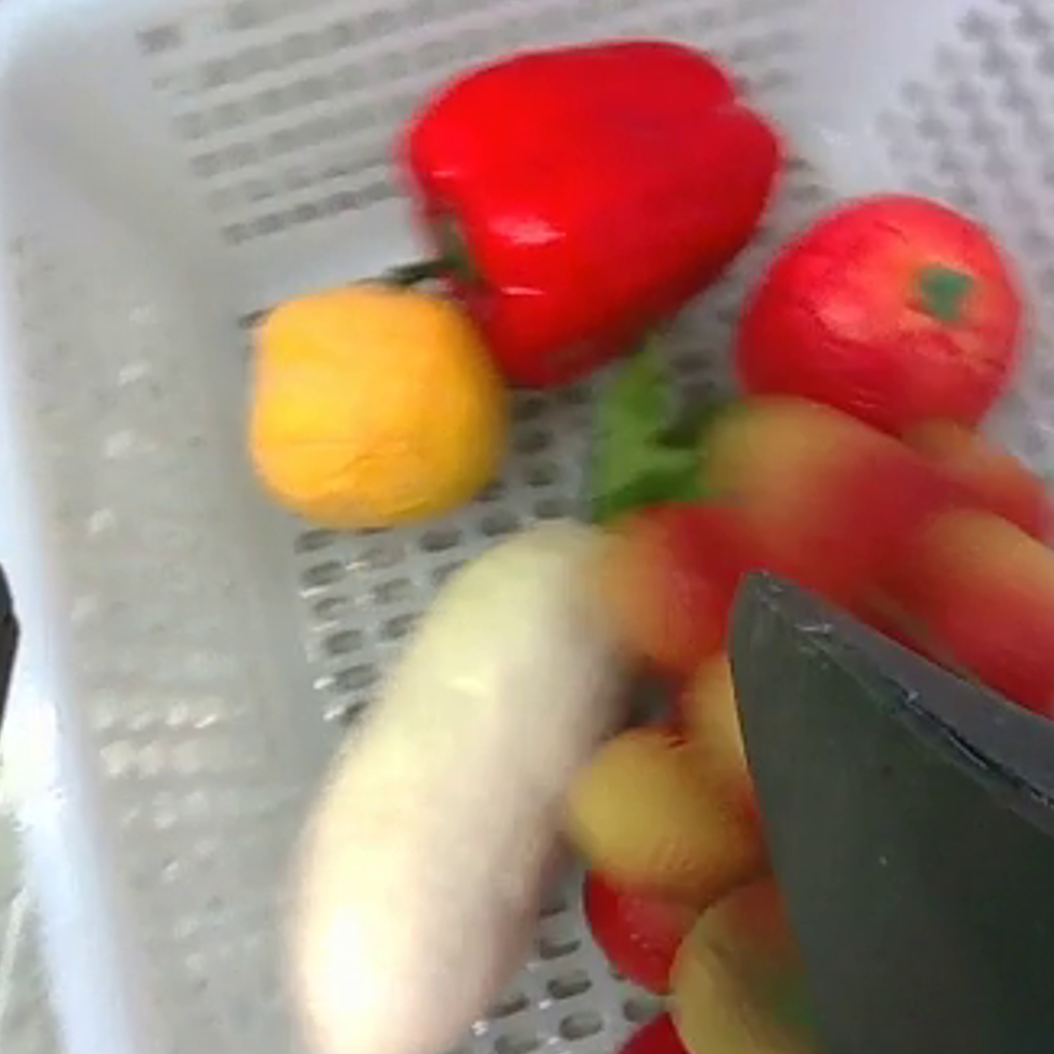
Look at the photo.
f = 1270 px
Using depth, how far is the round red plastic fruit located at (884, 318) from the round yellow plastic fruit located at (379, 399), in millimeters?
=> 114 mm
